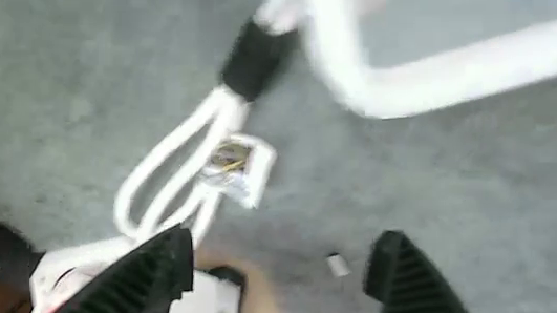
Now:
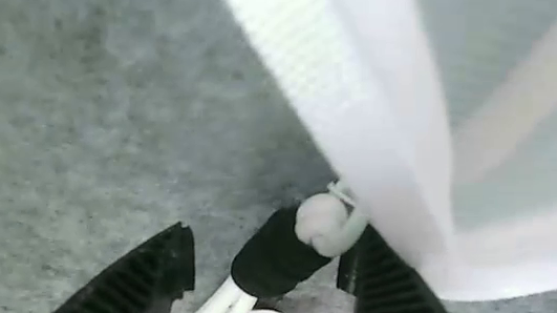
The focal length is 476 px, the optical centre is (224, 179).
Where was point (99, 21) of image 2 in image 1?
out of view
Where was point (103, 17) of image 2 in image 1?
out of view
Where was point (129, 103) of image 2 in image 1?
out of view
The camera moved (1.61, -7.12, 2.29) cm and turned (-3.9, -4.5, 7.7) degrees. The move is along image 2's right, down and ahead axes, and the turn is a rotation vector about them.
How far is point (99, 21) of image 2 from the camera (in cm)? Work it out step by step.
In image 1: out of view, so can't triangulate
Depth by eye ≈ 10.3 cm
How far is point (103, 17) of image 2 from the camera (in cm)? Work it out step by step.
In image 1: out of view, so can't triangulate
Depth by eye ≈ 10.2 cm
